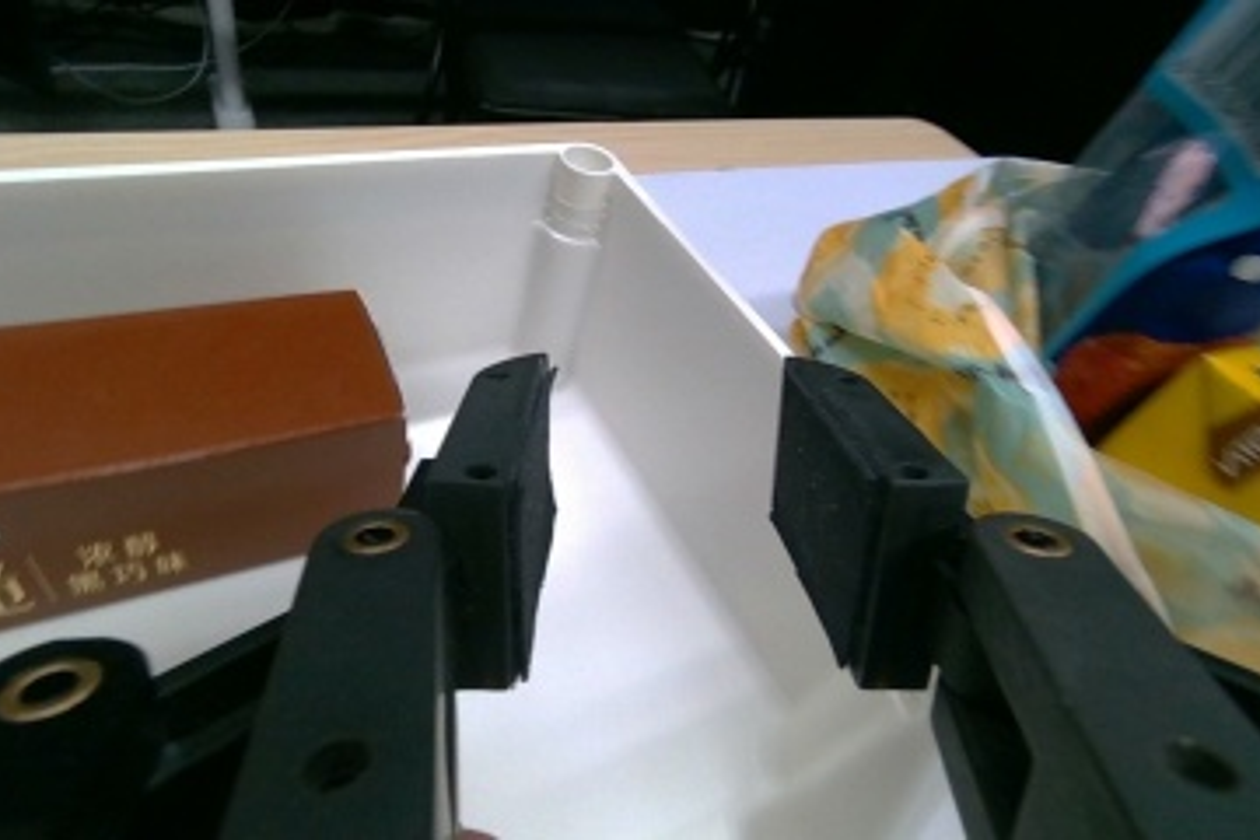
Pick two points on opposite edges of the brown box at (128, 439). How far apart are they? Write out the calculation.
Actual size ≈ 6.9 cm
Opposite edges: (115, 315), (146, 593)
Size in pixels = √((146 - 115)² + (593 - 315)²) = 280 px
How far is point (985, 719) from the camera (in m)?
0.073
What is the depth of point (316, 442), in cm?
18.0
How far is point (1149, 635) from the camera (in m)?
0.061
